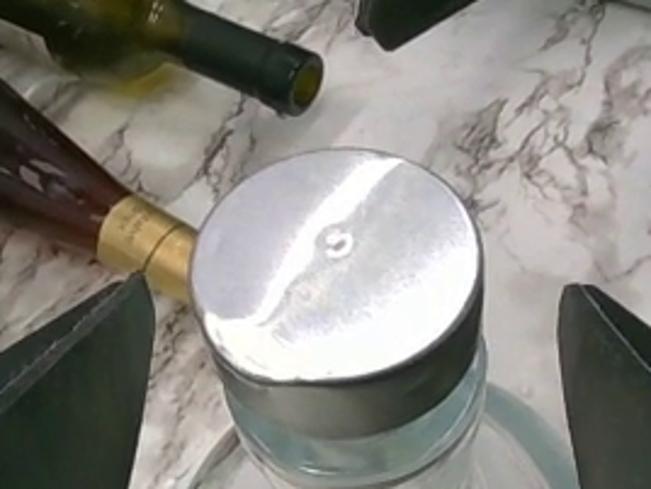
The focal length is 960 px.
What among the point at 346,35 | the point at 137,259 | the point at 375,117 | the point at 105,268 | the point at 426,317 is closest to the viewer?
the point at 426,317

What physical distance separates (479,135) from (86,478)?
1.118 feet

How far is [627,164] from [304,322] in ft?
1.146

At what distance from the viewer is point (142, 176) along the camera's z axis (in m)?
0.442

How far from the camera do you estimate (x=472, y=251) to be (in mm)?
104

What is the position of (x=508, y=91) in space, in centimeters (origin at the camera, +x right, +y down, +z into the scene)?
(8.9, -7.4, 45.2)

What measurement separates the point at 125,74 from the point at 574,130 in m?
0.211

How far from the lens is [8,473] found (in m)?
0.098

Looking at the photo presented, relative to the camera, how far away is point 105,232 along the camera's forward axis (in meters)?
0.375

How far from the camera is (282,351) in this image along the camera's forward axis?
3.90 inches

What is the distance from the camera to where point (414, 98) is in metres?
0.456

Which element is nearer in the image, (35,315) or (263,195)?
(263,195)

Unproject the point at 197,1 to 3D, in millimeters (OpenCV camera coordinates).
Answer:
(-69, -132, 516)

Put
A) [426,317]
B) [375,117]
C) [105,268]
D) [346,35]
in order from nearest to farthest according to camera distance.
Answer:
[426,317], [105,268], [375,117], [346,35]

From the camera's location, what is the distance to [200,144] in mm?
451

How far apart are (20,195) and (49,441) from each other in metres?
0.294

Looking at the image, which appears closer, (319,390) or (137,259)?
(319,390)

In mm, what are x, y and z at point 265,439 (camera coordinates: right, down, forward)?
(-7, 22, 111)

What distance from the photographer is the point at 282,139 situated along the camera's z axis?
44.7 cm

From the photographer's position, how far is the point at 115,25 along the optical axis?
42.6cm

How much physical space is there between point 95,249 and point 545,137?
0.204 metres

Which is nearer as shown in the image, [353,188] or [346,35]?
[353,188]
